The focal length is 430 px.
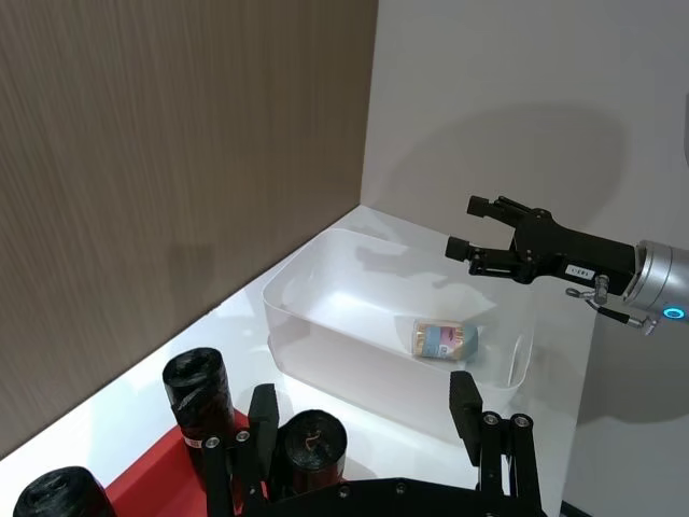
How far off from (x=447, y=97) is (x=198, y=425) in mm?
647

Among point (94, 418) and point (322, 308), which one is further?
point (322, 308)

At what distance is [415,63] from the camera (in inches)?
29.38

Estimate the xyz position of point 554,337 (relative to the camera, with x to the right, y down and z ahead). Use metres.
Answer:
(0.314, 0.129, 0.635)

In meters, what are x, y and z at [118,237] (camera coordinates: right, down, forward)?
(-0.249, -0.016, 0.462)

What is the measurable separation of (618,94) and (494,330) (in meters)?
0.391

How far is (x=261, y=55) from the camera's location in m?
0.545

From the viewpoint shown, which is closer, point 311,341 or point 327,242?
point 311,341

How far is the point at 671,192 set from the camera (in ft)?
2.077

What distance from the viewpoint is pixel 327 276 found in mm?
639

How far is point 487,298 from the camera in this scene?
56.2cm

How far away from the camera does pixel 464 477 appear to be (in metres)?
0.446

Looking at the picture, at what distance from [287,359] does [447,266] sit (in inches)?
9.49

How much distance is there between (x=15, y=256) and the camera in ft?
1.243

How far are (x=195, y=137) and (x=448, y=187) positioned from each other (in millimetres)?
491

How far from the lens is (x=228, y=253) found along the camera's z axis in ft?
2.062

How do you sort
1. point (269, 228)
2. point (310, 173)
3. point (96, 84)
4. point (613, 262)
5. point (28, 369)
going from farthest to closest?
point (310, 173) → point (269, 228) → point (28, 369) → point (96, 84) → point (613, 262)

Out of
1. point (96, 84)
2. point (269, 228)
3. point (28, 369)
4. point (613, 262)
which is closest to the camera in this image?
point (613, 262)

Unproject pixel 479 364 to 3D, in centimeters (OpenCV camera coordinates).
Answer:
(18.1, 15.3, 57.5)

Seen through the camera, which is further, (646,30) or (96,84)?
(646,30)

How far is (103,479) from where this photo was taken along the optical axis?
1.404 ft

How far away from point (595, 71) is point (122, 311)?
0.725 m

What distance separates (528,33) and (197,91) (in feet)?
1.624
